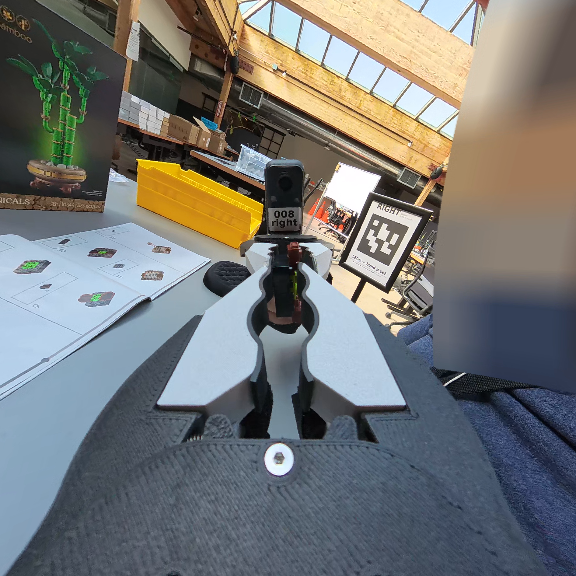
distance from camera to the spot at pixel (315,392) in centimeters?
7.0 cm.

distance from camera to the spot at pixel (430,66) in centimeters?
353.4 cm.

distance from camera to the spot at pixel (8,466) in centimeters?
14.7 cm.

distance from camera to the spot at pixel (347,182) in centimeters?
410.2 cm.

